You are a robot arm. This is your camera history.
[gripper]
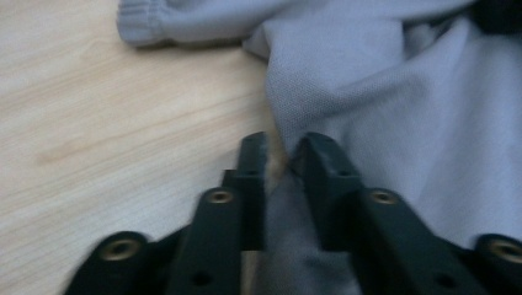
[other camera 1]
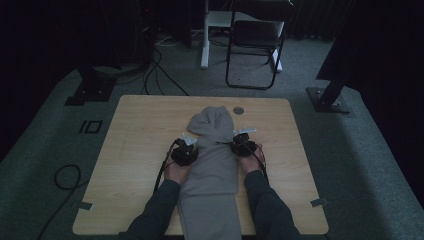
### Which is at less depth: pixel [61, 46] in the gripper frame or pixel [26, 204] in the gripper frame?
pixel [26, 204] in the gripper frame

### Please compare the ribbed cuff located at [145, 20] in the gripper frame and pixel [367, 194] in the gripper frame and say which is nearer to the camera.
pixel [367, 194] in the gripper frame

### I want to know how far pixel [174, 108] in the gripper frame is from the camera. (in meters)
approximately 0.132 m

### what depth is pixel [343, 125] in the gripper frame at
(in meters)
approximately 0.109 m

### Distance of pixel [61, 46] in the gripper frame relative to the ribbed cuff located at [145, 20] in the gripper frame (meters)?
approximately 0.061 m

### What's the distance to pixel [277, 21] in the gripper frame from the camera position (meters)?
approximately 0.132 m

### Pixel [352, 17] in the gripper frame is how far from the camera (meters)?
approximately 0.138 m

